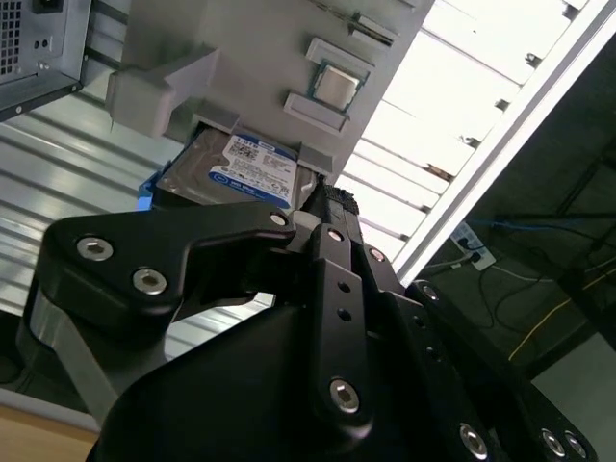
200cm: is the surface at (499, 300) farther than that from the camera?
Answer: No
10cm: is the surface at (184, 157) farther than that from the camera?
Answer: Yes
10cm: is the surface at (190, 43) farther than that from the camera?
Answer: Yes
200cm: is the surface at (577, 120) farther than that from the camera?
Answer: No
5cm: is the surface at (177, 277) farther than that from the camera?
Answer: Yes
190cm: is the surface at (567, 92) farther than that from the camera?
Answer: No
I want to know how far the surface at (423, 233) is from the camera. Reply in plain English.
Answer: It's 41.4cm away.
